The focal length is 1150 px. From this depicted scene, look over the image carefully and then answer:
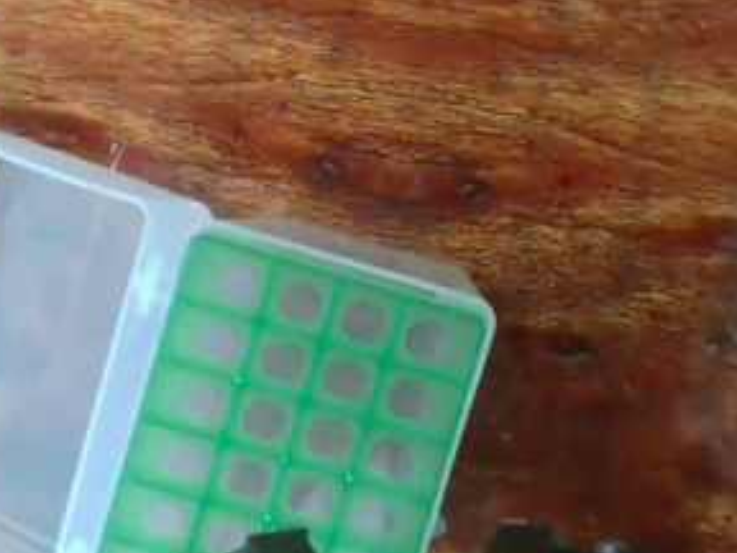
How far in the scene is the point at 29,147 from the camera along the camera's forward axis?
0.429m

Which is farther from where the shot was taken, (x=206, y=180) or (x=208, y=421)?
(x=206, y=180)

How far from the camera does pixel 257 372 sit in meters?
0.310

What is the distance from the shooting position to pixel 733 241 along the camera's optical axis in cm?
42.9

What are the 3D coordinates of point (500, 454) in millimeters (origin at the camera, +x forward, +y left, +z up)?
(443, -50, -68)

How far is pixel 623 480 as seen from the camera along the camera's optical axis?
0.441 m

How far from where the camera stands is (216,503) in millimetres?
314

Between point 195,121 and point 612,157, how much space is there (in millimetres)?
158

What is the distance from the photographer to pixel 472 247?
436mm

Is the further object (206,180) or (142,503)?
(206,180)

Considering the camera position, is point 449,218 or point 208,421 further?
point 449,218

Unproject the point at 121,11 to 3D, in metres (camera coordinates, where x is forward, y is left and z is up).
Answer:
(0.436, 0.093, 0.100)

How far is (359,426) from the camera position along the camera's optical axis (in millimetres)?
310

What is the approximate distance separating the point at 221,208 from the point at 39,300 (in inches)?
3.04

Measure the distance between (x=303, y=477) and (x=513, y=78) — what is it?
187mm

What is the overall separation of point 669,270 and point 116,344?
0.214 m

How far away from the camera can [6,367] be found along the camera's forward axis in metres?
0.450

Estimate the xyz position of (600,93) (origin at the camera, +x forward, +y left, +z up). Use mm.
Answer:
(427, -87, 68)

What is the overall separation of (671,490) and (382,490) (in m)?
0.172

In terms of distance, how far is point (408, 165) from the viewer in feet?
1.425
